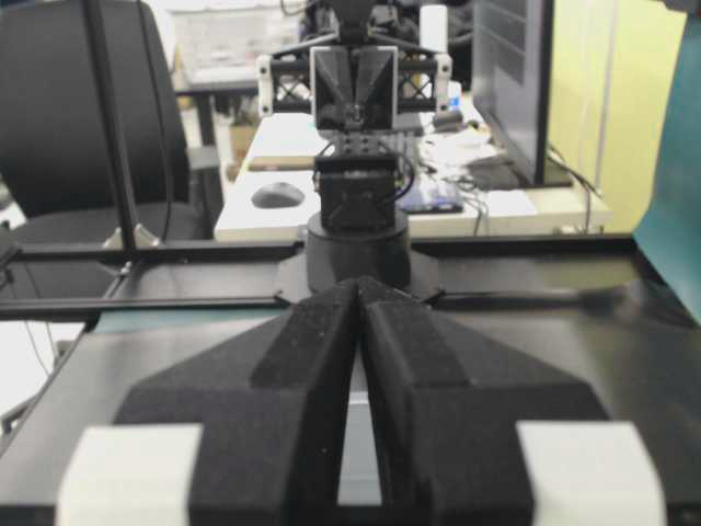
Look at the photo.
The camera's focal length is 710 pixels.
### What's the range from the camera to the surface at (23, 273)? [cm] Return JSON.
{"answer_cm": 98.4}

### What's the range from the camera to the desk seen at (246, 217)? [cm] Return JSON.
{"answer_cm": 111.3}

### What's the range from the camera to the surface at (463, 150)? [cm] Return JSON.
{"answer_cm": 140.7}

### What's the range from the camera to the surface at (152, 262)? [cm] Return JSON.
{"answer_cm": 91.0}

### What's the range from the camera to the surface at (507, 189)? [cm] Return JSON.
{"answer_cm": 122.3}

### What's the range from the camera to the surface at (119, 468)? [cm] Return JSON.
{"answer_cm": 7.0}

